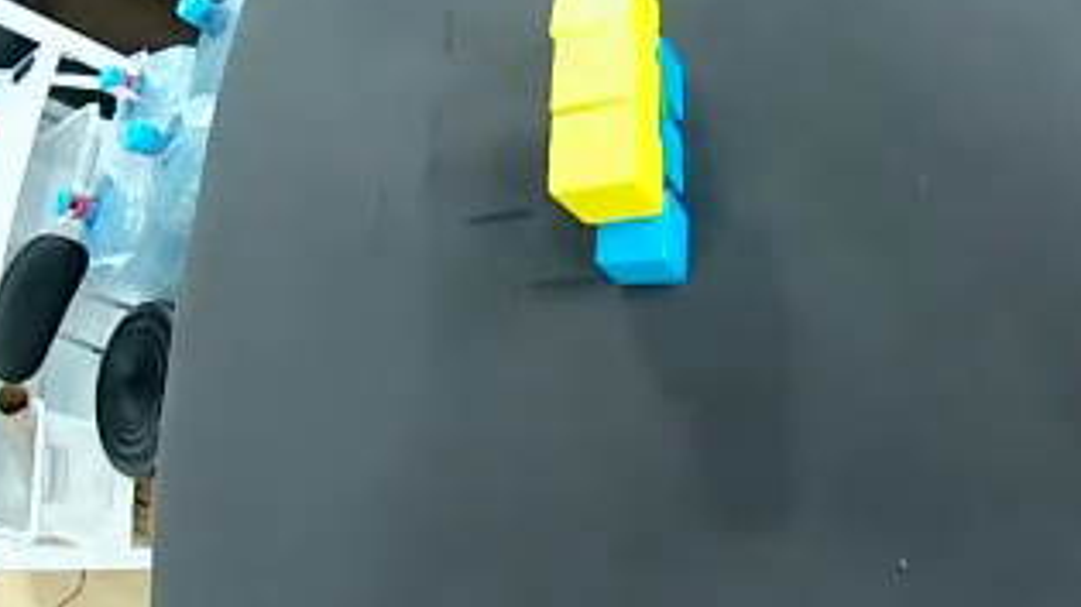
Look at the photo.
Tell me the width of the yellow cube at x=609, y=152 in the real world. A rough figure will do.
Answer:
about 4cm
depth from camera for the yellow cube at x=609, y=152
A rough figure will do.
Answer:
about 22cm
